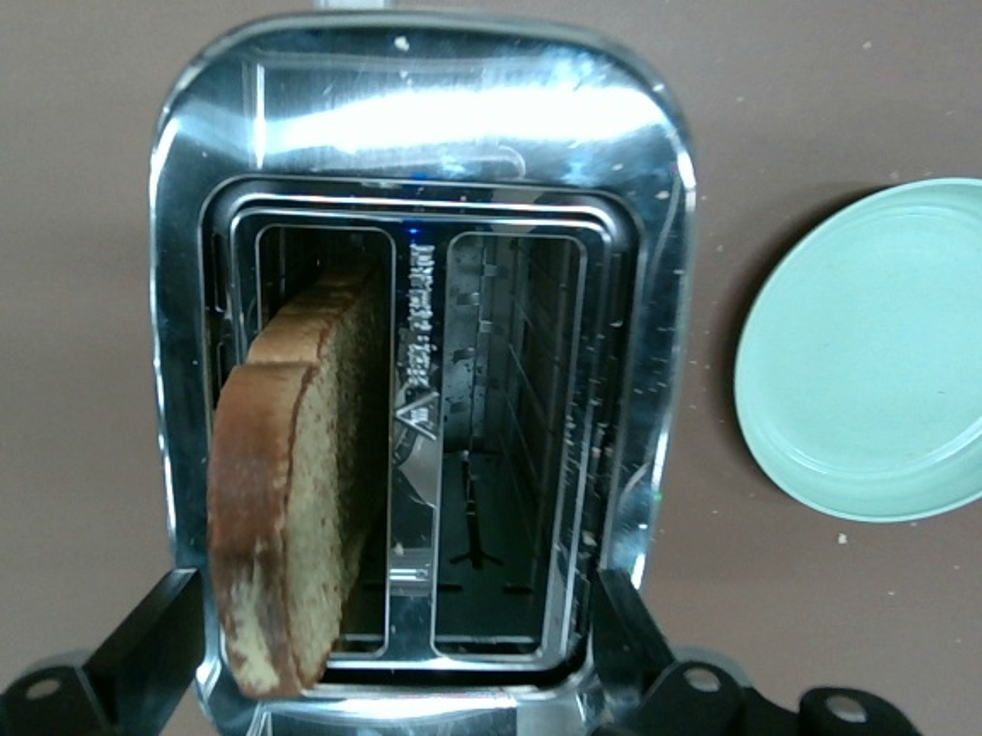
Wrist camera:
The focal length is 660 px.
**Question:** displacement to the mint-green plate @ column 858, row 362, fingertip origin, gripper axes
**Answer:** right by 250 mm, then up by 28 mm, then forward by 217 mm

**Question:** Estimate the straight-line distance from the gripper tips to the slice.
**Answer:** 41 mm

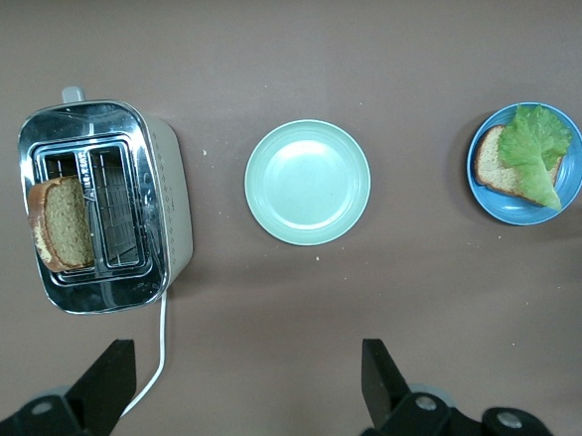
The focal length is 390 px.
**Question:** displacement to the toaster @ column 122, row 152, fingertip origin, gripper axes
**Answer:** left by 162 mm, then up by 94 mm, then forward by 280 mm

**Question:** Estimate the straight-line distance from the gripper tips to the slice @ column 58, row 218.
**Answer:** 342 mm

